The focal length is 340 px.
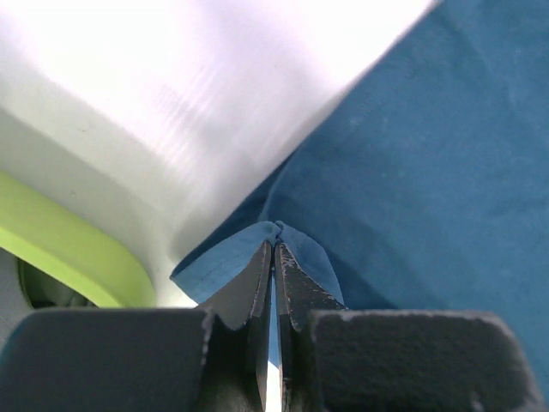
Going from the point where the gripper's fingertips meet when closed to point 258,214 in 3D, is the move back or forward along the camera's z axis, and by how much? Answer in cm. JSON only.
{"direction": "forward", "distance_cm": 6.7}

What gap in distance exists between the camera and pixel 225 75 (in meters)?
0.192

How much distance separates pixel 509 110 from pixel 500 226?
0.245ft

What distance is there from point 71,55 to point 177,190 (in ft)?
0.311

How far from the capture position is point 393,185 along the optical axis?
0.211 meters

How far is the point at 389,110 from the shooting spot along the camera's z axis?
19.7 cm

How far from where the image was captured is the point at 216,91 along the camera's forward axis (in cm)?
19.4

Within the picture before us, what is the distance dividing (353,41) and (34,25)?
0.578ft

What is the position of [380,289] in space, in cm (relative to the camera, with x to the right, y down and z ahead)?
(7.6, 5.5, 23.5)

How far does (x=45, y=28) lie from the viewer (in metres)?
0.183

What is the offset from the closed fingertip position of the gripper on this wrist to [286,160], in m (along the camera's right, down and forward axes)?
(0.010, -0.049, 0.058)

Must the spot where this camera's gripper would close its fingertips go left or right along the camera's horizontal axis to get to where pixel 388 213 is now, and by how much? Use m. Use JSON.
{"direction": "right", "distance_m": 0.076}

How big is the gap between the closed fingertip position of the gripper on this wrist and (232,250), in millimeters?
51

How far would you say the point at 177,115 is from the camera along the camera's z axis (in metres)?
0.198

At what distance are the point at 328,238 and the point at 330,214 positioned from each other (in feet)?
0.056

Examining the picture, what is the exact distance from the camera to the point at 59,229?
15.3cm

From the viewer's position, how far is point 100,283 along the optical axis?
14.6 cm

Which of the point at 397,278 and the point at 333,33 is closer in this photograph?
the point at 333,33

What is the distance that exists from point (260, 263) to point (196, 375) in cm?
8.4

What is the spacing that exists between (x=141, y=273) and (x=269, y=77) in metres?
0.135

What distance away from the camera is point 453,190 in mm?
212

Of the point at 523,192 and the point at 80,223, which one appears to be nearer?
the point at 80,223

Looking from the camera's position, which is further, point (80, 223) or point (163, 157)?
point (163, 157)

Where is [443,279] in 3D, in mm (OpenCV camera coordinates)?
(119, 47, 231)

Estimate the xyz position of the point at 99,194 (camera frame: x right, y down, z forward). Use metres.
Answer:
(-0.110, -0.011, 0.212)
